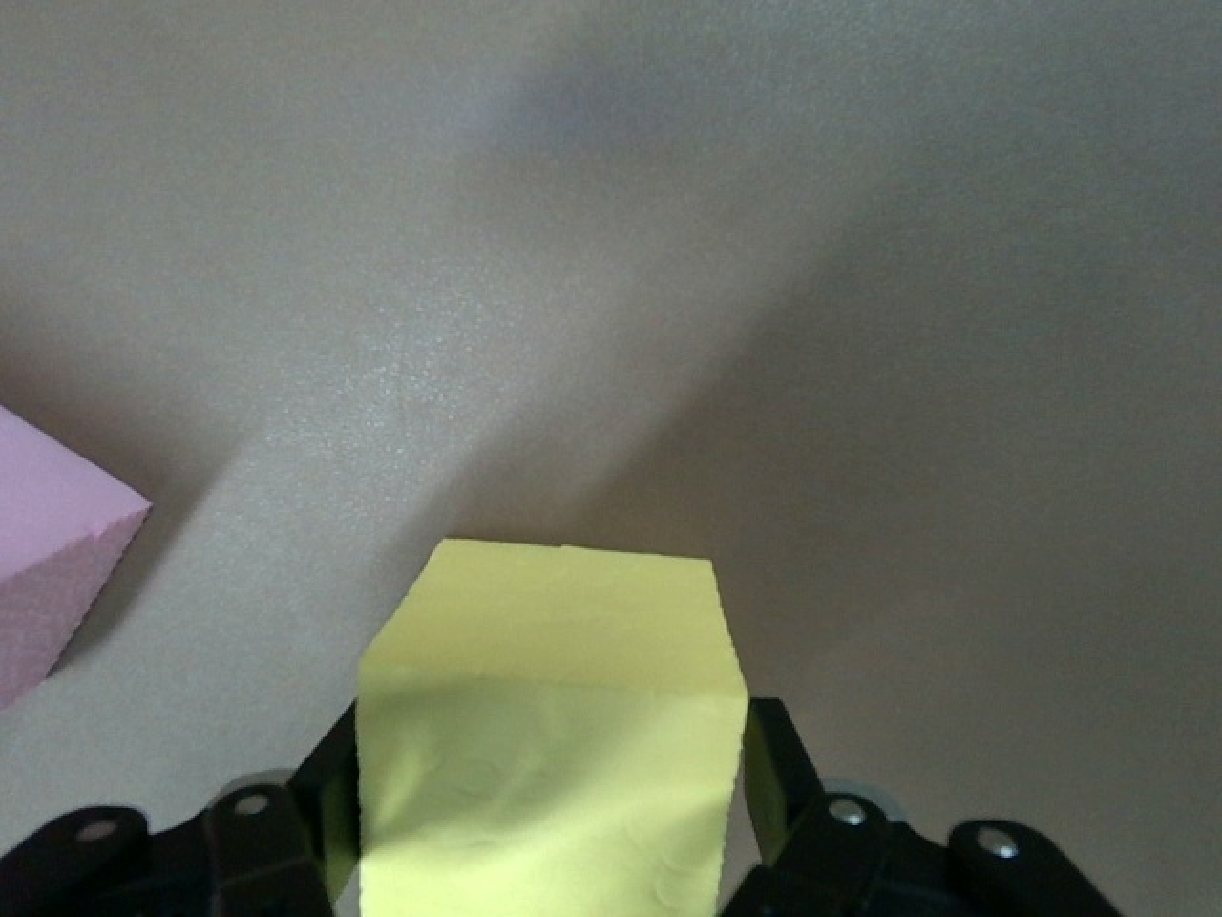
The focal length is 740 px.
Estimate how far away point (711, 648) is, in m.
0.132
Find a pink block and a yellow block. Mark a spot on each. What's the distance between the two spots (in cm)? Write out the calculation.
Pink block: at (69, 520), depth ≈ 15.1 cm
Yellow block: at (554, 698), depth ≈ 11.6 cm
Difference across the image ≈ 10.6 cm
Depth difference = 15.1 − 11.6 = 3.5 cm
Total distance = √(difference across the image² + depth difference²) = √(10.6² + 3.5²) = 11.2 cm
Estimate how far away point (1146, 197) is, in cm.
15.4
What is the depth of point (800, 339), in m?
0.162
